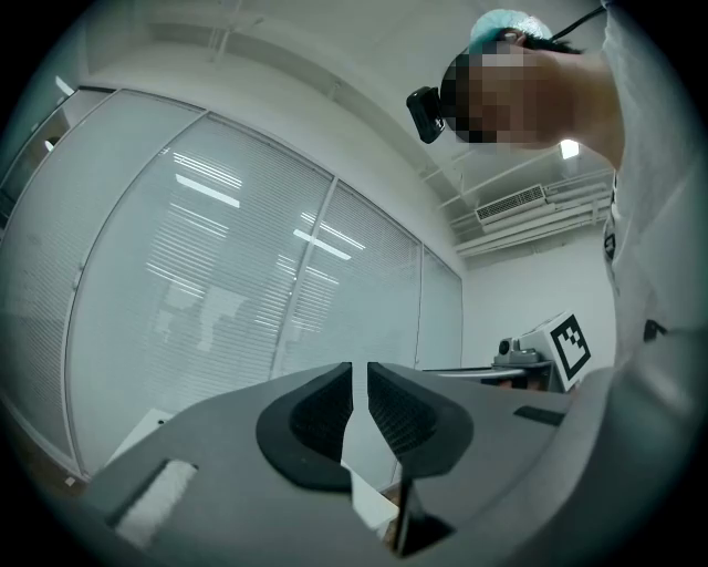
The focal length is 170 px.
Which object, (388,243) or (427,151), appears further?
(427,151)

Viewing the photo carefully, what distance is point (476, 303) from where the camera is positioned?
2.03 m

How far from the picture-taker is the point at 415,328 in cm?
134.5

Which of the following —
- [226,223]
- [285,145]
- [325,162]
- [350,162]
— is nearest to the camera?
[226,223]

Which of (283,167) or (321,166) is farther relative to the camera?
(321,166)

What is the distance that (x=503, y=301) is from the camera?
5.849ft

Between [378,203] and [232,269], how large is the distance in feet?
3.96

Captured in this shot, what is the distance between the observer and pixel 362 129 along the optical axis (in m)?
1.49

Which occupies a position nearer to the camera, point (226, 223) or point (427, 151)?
point (226, 223)

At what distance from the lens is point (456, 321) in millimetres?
1857

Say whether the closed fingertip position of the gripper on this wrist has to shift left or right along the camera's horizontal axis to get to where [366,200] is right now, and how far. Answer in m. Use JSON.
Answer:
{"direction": "right", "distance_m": 0.092}

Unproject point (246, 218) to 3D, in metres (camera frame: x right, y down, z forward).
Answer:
(-0.570, -0.342, 0.756)

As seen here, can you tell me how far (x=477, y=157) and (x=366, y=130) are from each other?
4.499ft

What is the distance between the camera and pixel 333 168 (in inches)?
45.02

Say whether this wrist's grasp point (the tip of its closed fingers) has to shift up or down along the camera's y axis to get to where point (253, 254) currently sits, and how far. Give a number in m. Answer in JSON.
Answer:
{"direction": "up", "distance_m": 0.202}

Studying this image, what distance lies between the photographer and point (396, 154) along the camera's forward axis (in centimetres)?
178.9

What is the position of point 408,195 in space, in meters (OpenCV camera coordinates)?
(0.610, -0.996, 1.708)

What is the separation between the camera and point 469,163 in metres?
1.56

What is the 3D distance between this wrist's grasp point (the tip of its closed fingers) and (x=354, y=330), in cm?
92.4

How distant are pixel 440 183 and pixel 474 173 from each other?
482mm

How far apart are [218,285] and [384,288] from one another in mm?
1026

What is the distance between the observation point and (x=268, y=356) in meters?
0.72

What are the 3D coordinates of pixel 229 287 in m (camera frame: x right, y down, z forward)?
(-0.580, 0.017, 0.670)

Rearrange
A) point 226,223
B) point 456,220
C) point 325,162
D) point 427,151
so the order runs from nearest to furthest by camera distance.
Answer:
point 226,223
point 325,162
point 427,151
point 456,220

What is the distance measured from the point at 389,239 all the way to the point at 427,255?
0.59m

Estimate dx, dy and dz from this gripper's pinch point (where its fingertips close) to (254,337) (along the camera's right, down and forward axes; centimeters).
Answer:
(-47.8, 20.0, 59.1)

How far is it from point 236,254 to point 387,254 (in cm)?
104.8
